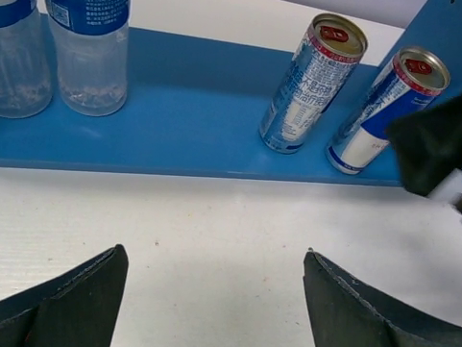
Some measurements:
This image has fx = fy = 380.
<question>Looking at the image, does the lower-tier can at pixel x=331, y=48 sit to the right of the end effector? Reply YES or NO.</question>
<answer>YES</answer>
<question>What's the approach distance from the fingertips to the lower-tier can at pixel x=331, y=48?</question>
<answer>about 213 mm</answer>
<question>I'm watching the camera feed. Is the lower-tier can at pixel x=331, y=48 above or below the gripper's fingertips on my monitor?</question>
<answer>above</answer>
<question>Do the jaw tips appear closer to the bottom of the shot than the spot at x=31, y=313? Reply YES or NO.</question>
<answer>NO</answer>
